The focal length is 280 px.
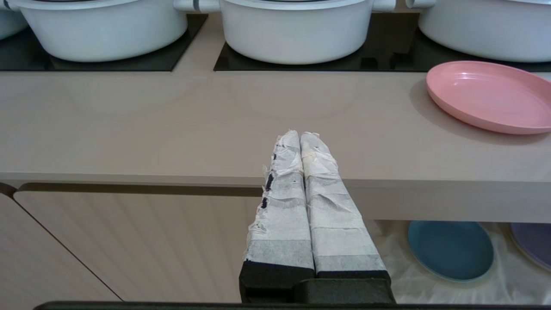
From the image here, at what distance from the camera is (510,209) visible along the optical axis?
349 millimetres

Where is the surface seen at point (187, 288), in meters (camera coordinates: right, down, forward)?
(-0.157, 0.230, 0.492)

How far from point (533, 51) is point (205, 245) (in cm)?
65.6

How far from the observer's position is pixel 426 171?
0.33m

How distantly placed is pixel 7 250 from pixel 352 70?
613mm

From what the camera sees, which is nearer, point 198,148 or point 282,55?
point 198,148

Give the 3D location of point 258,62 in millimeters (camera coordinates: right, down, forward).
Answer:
(-32, -181, 519)

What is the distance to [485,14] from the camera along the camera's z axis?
48.4cm

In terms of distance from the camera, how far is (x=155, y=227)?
0.37 meters

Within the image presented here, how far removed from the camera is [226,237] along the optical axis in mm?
388

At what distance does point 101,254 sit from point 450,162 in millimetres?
498

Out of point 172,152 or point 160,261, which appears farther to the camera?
point 160,261

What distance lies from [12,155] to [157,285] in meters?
0.29

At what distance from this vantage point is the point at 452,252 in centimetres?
66.2

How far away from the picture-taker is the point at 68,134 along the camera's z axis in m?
0.37

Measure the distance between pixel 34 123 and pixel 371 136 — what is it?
467 mm

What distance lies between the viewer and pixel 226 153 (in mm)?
342

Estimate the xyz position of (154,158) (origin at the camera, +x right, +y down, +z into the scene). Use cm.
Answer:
(-14.6, -0.1, 33.5)

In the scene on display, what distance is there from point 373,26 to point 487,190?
1.494 ft

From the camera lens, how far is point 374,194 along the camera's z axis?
32.6cm

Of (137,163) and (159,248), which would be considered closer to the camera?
(137,163)
